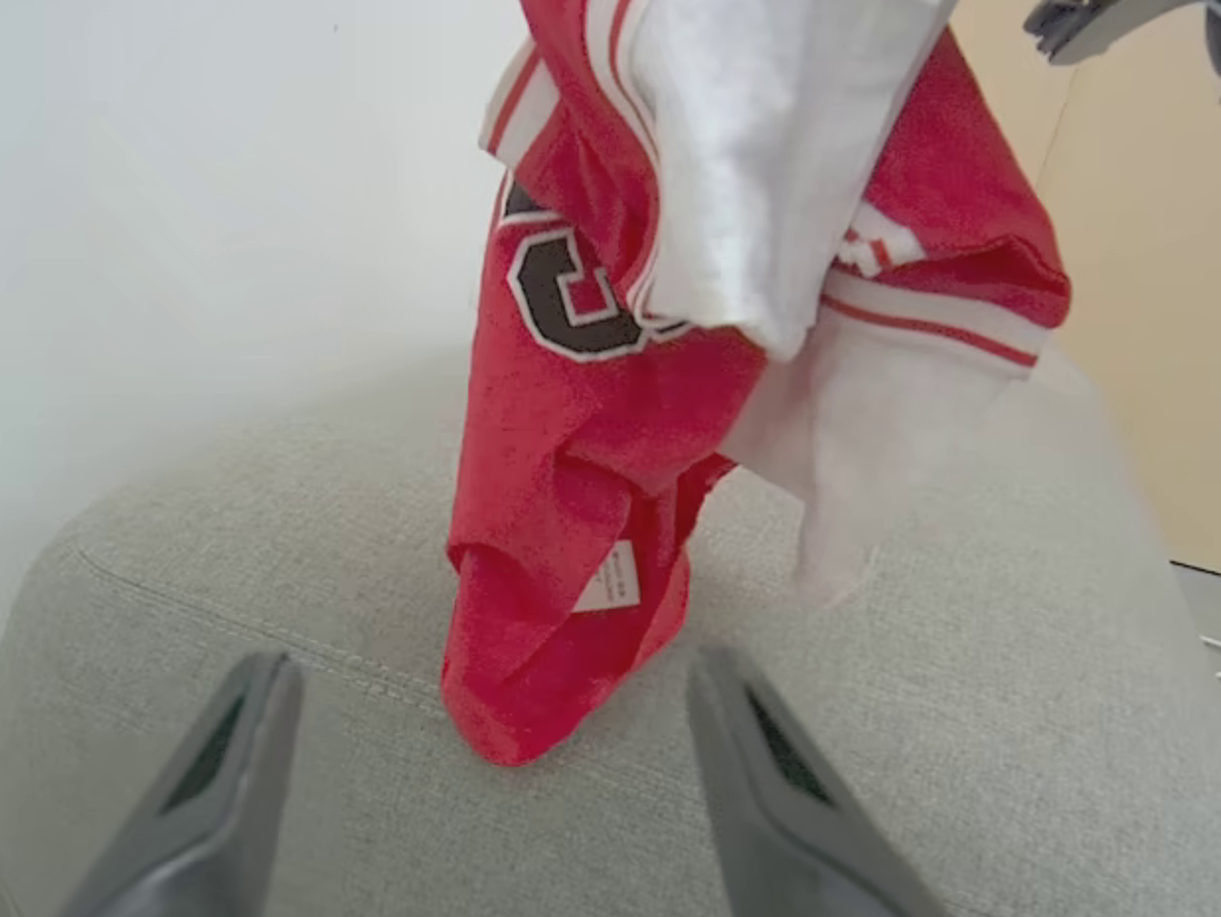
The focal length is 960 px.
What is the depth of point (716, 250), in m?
0.229
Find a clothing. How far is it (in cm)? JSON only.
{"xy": [771, 301], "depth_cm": 24.1}
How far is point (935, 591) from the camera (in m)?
0.419
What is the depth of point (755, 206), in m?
0.232
